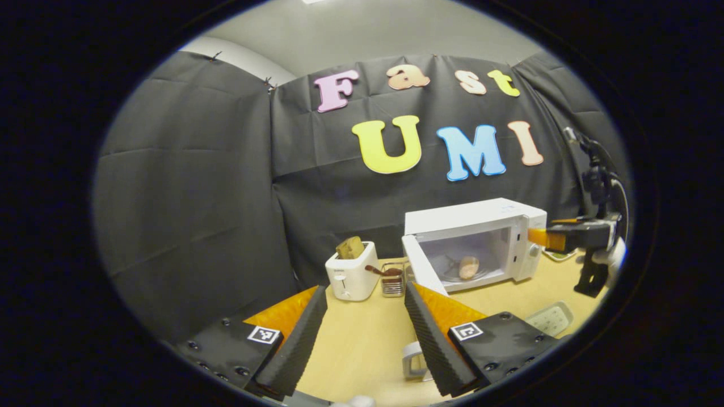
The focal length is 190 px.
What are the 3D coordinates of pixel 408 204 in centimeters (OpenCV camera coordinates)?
(22.3, 0.7, 85.6)

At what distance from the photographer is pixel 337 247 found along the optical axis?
62.3cm

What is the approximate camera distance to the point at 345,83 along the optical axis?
917 mm

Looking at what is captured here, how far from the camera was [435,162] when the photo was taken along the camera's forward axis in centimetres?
83.2

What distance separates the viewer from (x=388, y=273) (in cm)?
53.8

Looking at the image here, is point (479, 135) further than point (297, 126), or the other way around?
point (297, 126)

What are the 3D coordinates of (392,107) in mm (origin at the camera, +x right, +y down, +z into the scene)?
(168, -606, 873)

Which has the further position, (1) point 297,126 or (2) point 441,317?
(1) point 297,126

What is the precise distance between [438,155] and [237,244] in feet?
3.48

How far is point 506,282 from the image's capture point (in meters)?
0.41

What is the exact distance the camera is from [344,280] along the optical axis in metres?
0.53

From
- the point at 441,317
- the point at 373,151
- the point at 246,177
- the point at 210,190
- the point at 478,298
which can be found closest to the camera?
the point at 441,317

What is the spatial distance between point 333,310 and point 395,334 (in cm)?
23.7

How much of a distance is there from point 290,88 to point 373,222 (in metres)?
1.17

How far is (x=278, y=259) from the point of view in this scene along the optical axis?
82.2 centimetres

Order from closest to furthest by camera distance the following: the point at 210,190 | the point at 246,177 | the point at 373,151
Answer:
the point at 210,190 → the point at 246,177 → the point at 373,151

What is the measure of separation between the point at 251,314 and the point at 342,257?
605 millimetres

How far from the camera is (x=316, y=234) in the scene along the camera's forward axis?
2.988ft

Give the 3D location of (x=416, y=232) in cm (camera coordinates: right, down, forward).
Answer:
(14.2, 8.5, 45.6)

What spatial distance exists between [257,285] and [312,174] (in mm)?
691

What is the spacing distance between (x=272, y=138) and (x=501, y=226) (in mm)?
1140

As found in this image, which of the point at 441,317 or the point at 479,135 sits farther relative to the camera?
the point at 479,135

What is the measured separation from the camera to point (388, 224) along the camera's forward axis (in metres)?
0.86
